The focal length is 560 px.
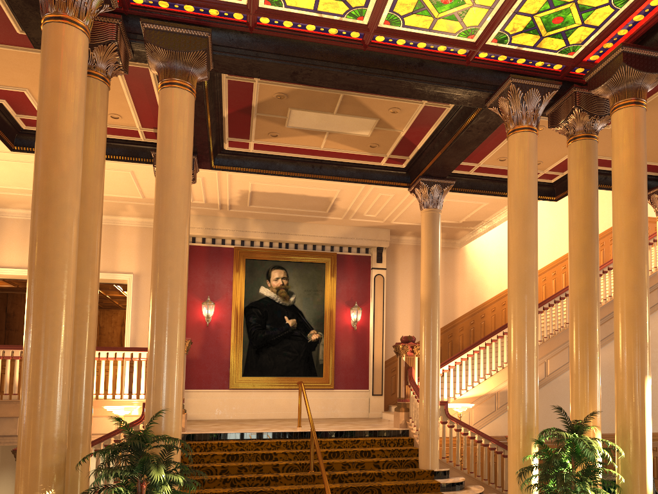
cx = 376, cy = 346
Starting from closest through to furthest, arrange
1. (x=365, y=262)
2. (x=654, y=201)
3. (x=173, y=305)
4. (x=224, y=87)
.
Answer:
(x=173, y=305) → (x=224, y=87) → (x=654, y=201) → (x=365, y=262)

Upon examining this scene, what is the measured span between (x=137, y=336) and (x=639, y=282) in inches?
438

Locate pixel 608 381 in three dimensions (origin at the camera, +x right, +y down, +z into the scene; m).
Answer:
(5.04, 0.73, 11.92)

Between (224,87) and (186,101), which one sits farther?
(224,87)

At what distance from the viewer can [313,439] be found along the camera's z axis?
8.71 metres

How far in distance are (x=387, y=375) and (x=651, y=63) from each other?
386 inches

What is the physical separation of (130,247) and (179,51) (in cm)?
867

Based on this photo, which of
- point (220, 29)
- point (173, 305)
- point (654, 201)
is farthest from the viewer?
point (654, 201)

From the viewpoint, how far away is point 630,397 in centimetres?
579

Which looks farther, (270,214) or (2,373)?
(2,373)

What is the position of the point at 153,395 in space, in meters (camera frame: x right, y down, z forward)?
(-2.12, 0.47, 5.41)

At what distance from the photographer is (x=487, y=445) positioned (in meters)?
9.75

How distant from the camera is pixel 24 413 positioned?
173 inches

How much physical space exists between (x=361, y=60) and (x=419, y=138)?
2.54 metres

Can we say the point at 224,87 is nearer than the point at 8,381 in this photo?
Yes

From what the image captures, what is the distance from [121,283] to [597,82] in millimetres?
11486

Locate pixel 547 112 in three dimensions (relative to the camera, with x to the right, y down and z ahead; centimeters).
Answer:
(220, -300, 717)

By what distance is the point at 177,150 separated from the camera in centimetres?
559

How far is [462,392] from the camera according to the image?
11.0 m

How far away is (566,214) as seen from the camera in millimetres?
16270

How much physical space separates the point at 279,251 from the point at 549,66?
844cm

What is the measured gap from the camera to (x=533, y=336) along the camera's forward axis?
21.1ft

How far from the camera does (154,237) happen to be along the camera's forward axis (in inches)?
219
